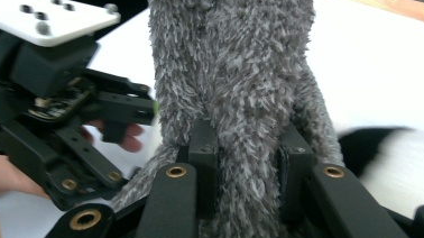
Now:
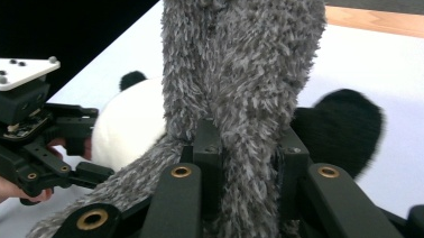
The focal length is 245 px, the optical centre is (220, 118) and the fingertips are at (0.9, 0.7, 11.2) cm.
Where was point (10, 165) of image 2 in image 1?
[38, 162]
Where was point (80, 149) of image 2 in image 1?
[118, 136]
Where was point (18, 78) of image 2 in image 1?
[65, 29]
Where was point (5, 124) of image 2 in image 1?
[33, 94]
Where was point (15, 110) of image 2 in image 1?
[52, 78]
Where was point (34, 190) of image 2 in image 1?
[68, 204]
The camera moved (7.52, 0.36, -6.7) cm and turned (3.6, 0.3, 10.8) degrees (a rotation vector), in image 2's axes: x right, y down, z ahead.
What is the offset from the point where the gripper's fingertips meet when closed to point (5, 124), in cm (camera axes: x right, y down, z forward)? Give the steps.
In image 1: (33, 94)
Lens distortion: too large to triangulate
Estimated depth ≈ 20.9 cm
Right of the camera ≈ -18.6 cm
Down from the camera ≈ 0.5 cm
Offset = (right, down, depth) - fingertips = (-18.6, 0.5, 20.9) - (0.9, 0.7, 11.2) = (-19.5, -0.2, 9.7) cm
Would closing now pinch that exact spot? no
